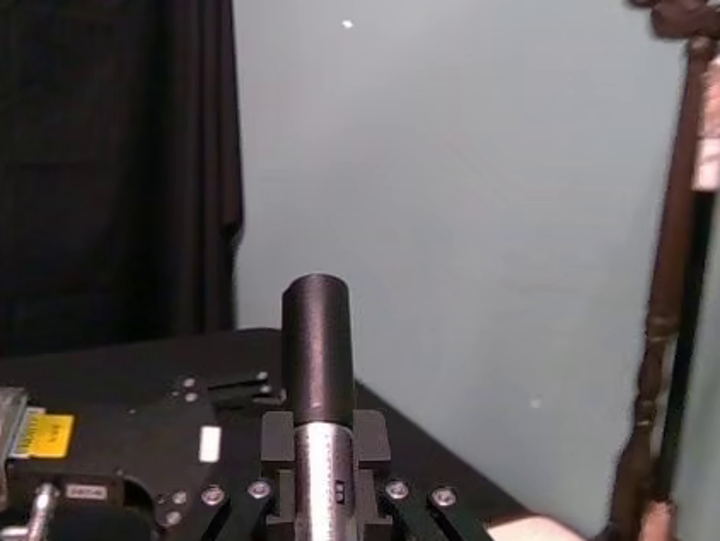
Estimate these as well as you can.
Where along the depth axis is pixel (661, 396), counting from the camera in cm? Roughly is fine.
Answer:
32
Where along the depth axis is pixel (103, 110), counting from the camera in cm? Roughly is fine.
Answer:
86
Where along the depth axis is pixel (464, 50), counting from the camera in cm? Roughly is fine.
Answer:
56
Where along the depth axis is pixel (398, 343), counting from the camera in cm? Roughly is fine.
Answer:
65
Where along the depth axis is pixel (560, 43), counting from the camera in cm? Roughly is fine.
Answer:
49
Where along the depth axis is pixel (563, 540), counting from the camera in cm? Roughly is fine.
Answer:
49
